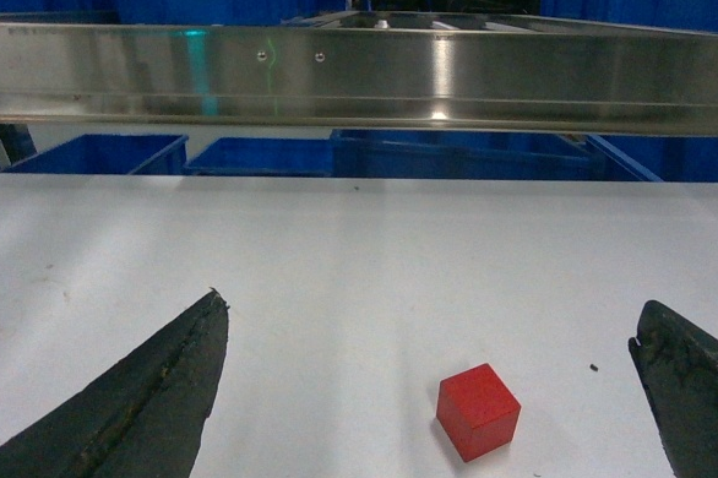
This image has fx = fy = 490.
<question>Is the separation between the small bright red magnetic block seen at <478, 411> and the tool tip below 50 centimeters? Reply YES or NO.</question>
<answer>YES.</answer>
